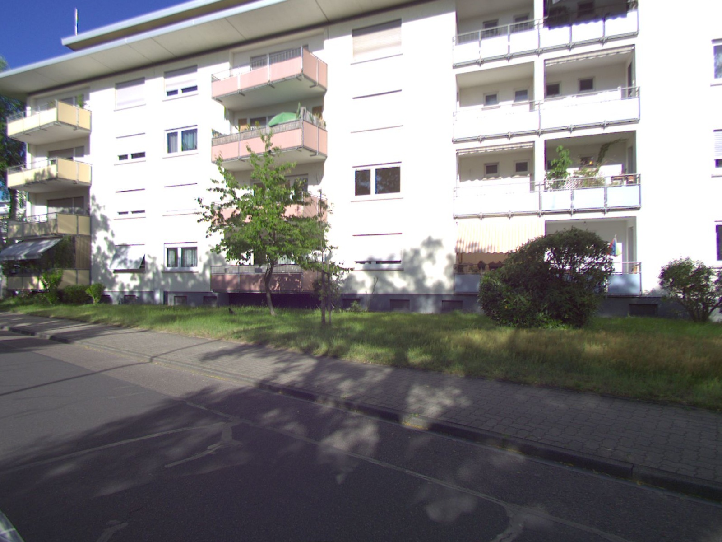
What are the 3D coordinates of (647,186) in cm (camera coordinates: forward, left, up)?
(1523, -915, 264)

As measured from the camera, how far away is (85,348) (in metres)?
9.97

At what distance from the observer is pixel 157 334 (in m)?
11.6

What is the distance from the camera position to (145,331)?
1215 cm

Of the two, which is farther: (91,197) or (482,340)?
(91,197)

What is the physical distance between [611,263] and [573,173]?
6.70 m

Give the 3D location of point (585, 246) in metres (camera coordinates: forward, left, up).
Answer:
(10.94, -5.19, 0.54)

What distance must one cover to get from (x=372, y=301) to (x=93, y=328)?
994cm

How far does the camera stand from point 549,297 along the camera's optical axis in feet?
37.1

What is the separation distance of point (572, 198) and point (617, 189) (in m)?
1.30

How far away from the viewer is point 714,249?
48.1 ft

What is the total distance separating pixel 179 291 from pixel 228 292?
3.86 meters

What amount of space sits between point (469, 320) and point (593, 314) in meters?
3.68

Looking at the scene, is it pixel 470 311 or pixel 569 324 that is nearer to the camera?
pixel 569 324

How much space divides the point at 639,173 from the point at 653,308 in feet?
14.0

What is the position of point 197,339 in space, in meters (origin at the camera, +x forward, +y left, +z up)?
(10.53, 3.93, -1.60)

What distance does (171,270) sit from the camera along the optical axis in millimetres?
21400

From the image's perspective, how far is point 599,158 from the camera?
55.9ft

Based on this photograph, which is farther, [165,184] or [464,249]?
[165,184]

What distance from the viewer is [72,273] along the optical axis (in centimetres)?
2209

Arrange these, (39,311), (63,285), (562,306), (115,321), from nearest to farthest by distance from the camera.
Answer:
1. (562,306)
2. (115,321)
3. (39,311)
4. (63,285)

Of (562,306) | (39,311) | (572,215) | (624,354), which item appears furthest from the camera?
(39,311)

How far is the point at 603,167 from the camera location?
16.9 meters
